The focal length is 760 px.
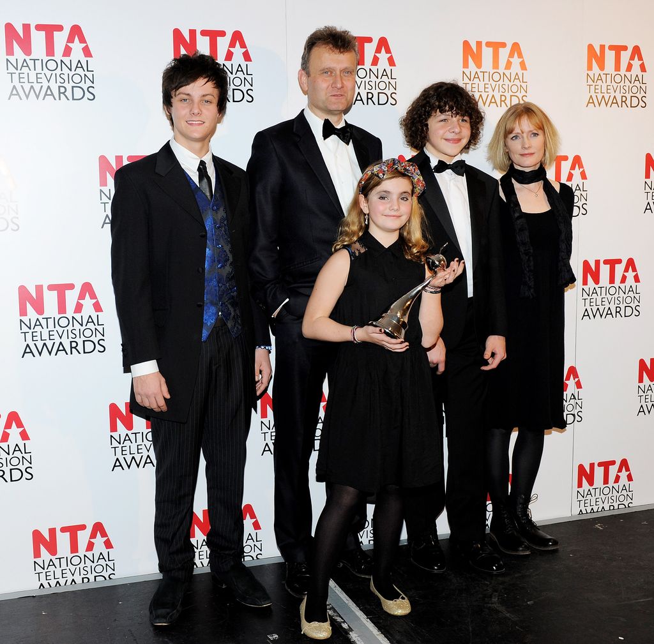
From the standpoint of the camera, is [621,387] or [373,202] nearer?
[373,202]

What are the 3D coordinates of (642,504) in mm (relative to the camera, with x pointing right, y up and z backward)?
(1683, -976, -4078)

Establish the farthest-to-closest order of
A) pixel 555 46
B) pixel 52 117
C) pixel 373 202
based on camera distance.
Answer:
pixel 555 46, pixel 52 117, pixel 373 202

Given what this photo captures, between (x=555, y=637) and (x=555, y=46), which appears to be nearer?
(x=555, y=637)

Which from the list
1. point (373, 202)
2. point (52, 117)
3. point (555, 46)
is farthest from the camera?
point (555, 46)

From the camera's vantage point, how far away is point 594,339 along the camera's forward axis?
3.90 metres

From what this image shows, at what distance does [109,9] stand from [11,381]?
1.56 metres

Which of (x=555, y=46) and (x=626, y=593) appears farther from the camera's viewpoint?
(x=555, y=46)

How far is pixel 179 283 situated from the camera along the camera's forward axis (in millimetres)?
2709

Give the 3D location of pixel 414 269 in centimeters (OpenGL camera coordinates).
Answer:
(30, 18, -267)

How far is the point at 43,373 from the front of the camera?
124 inches

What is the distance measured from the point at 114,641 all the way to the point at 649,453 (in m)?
2.87

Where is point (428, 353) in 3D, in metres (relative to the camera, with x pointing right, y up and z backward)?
(0.39, -0.12, -2.96)

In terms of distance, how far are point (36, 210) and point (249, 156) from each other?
912 mm

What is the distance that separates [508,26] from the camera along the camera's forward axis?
11.9 ft

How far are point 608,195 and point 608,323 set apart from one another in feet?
2.14

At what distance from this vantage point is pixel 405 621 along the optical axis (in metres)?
2.81

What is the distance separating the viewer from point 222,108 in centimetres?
286

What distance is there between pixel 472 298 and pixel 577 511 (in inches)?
60.2

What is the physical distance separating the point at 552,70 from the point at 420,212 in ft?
4.85

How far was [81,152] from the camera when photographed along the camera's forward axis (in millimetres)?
3125

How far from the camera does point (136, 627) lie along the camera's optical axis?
2.83 m

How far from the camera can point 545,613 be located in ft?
9.46
